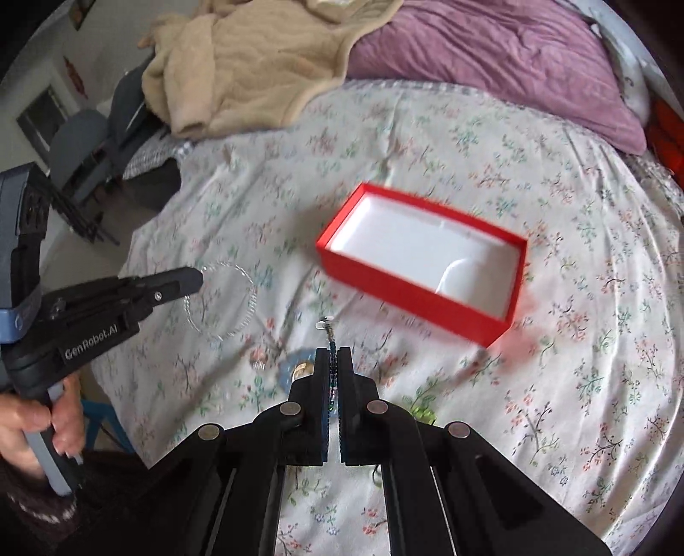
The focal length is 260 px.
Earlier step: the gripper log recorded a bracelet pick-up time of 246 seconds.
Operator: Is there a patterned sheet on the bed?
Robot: Yes, the bed has a sheet with a floral pattern.
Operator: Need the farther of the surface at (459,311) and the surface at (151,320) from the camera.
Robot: The surface at (151,320).
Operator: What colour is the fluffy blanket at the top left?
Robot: Beige or tan
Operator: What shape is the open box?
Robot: The open box is rectangular.
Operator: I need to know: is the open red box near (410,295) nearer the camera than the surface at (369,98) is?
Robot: Yes.
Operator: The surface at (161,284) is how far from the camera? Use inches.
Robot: 5.9 inches.
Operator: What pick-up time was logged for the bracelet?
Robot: The logged pick-up time was 246 seconds.
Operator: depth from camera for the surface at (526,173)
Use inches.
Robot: 10.9 inches.
